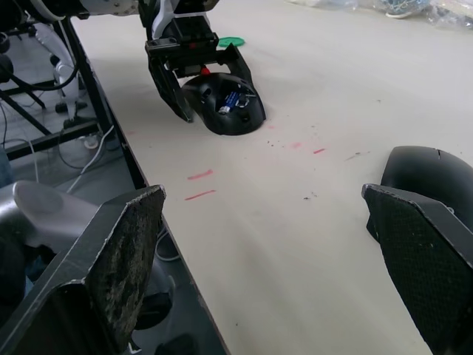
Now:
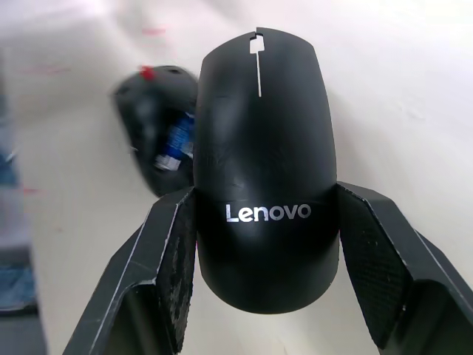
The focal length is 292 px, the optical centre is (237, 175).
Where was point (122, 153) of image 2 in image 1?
[181, 125]
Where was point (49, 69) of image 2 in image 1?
[130, 91]
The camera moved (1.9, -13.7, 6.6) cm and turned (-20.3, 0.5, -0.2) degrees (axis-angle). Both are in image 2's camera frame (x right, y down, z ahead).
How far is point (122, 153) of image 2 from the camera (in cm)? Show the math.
Same point in image 1: (181, 125)
Lens distortion: small
Without the rotation = (181, 125) rotated by (20.3, -0.5, 0.2) degrees = (171, 6)
Disparity in y = 6 - 153 = -147 px
Pixels from centre = 6 - 175 = -169 px
Depth = (focal length × move down - pixels from centre × move ahead) / disparity = (292 × (-13.7) - (-169) × 6.6) / (-147) = (-4000.4 - (-1115.4)) / (-147) = -2885 / (-147) = 19.6 cm
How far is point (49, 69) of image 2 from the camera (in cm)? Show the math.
Same point in image 1: (130, 91)
Lens distortion: small
Without the rotation = (130, 91) rotated by (20.3, -0.5, 0.2) degrees = (107, -41)
Disparity in y = -41 - 69 = -110 px
Pixels from centre = -41 - 175 = -216 px
Depth = (focal length × move down - pixels from centre × move ahead) / disparity = (292 × (-13.7) - (-216) × 6.6) / (-110) = (-4000.4 - (-1425.6)) / (-110) = -2574.8 / (-110) = 23.4 cm
